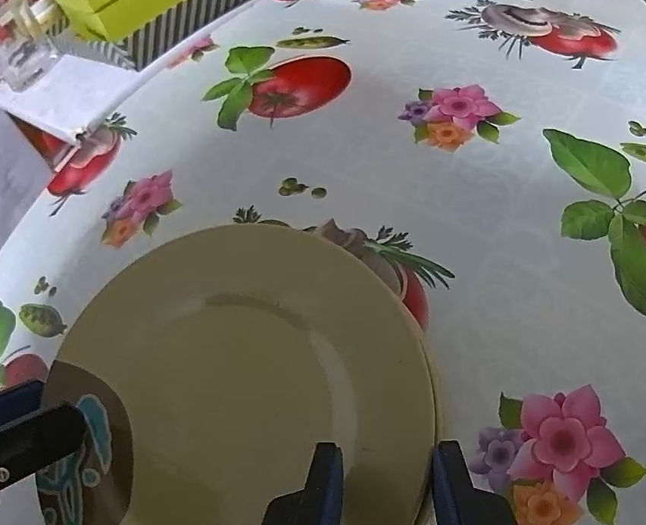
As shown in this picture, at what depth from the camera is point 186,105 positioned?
0.307 metres

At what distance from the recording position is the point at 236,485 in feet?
0.431

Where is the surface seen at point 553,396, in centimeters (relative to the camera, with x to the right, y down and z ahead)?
(8.0, 4.5, 14.2)

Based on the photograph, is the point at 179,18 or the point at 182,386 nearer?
the point at 182,386

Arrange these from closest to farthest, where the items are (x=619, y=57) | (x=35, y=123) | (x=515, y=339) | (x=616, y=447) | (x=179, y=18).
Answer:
(x=616, y=447), (x=515, y=339), (x=619, y=57), (x=179, y=18), (x=35, y=123)

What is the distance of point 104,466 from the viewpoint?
0.142 metres

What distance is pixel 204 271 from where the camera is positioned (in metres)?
0.166

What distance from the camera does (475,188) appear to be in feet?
0.658

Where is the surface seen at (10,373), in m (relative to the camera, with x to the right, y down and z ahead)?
(-0.184, 0.055, 0.222)

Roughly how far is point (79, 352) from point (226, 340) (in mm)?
64

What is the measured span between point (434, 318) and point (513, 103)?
0.453 feet

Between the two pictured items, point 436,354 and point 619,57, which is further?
point 619,57

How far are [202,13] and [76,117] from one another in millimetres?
148

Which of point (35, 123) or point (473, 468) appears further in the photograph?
point (35, 123)

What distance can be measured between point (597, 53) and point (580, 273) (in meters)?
0.182

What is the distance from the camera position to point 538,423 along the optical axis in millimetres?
138

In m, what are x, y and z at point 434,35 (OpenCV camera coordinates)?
(0.070, -0.156, 0.284)

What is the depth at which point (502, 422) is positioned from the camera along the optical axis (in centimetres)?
14.2

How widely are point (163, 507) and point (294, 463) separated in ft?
0.167

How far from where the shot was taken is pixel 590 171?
192 mm

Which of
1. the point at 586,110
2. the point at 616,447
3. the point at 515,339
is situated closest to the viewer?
the point at 616,447

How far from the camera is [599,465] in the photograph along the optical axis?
0.124m

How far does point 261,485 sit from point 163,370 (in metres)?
0.055
